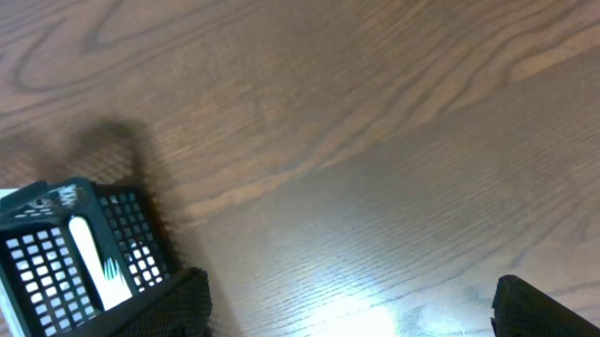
- The black basket seen at (47, 283) closer than 20 cm to the fingertips?
A. Yes
B. No
- B
